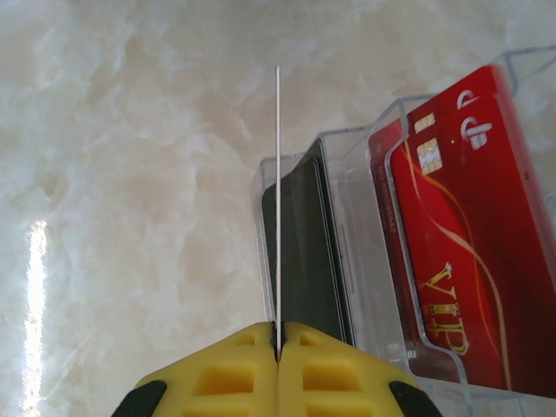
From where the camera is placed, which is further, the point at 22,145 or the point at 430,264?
the point at 22,145

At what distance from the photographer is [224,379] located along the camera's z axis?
0.071 m

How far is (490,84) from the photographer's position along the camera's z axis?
104 mm

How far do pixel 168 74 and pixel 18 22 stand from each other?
9.7 centimetres

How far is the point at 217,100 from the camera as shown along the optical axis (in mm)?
203

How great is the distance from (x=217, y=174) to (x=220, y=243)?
38 mm

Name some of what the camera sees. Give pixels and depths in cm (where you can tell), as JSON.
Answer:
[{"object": "credit card", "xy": [479, 224], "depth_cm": 10.6}, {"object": "rack", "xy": [358, 215]}, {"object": "red card", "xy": [447, 252], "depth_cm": 11.5}, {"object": "clear stand", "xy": [353, 148]}]

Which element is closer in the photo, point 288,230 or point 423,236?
point 423,236

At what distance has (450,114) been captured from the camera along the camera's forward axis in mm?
115

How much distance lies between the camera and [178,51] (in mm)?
210

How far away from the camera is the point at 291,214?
0.503ft

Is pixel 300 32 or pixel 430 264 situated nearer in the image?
pixel 430 264

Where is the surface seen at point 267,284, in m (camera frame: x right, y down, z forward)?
(-0.005, 0.039, 0.179)

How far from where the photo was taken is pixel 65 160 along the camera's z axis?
0.622 ft

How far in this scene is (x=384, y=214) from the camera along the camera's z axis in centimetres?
13.8

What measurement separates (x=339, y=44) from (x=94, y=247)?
183 millimetres

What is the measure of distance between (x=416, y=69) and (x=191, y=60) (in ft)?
0.447

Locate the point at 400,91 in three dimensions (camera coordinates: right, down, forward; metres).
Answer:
(0.073, -0.070, 0.211)
